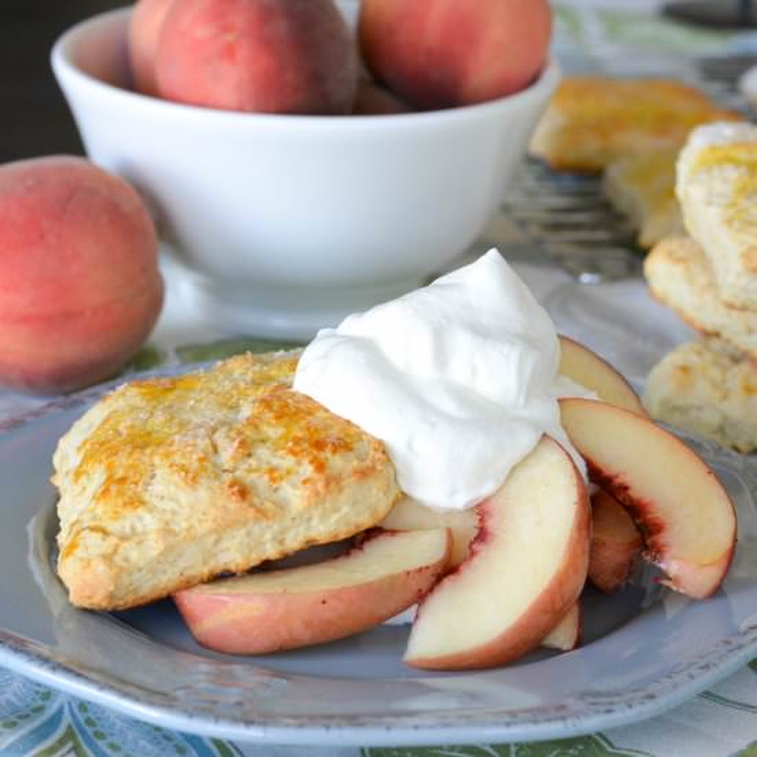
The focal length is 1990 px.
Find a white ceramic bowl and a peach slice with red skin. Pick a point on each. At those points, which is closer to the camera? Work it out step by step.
White ceramic bowl: pixel (296, 185), depth ≈ 61.4 cm
Peach slice with red skin: pixel (317, 595), depth ≈ 44.1 cm
Compare the depths: 44.1 < 61.4
Answer: peach slice with red skin
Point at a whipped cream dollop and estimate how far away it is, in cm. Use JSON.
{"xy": [446, 381], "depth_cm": 47.2}
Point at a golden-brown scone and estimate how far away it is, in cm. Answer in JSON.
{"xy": [208, 482], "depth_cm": 45.0}
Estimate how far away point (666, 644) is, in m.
0.445
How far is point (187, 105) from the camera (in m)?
0.613
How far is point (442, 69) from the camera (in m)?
0.641
